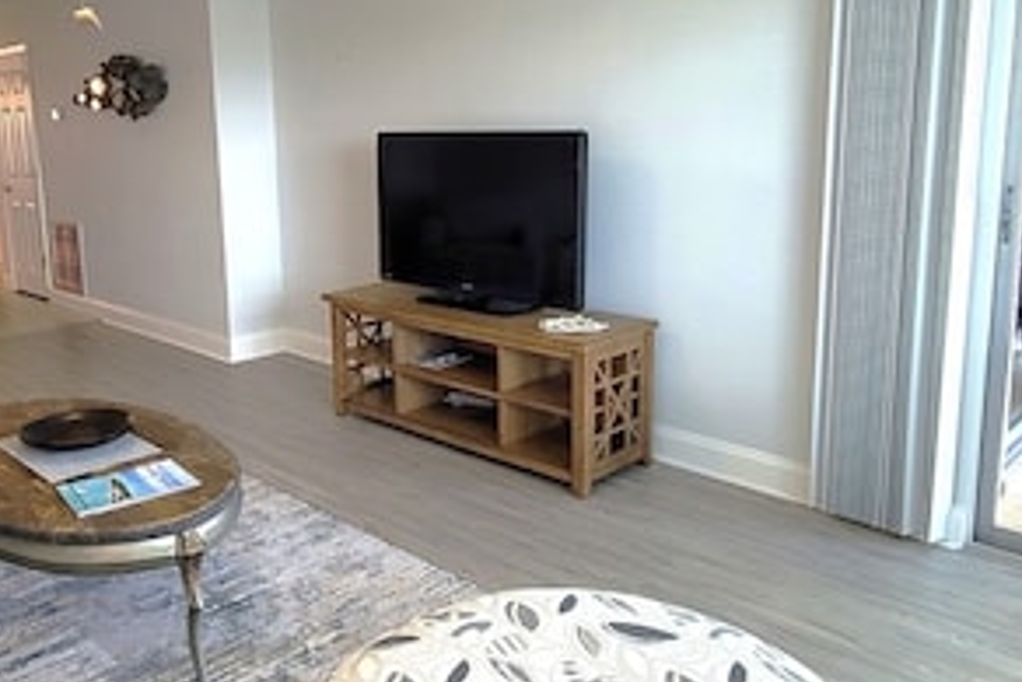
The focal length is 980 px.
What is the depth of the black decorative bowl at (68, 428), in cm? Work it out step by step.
Edge pixels: (18, 437), (130, 420)
Physical size: about 32.8 cm
Size in pixels = sqrt((130 - 18)^2 + (437 - 420)^2) = 113 px
Depth = focal length * physical size / size in pixels = 980 * 32.8 / 113 = 284.5 cm
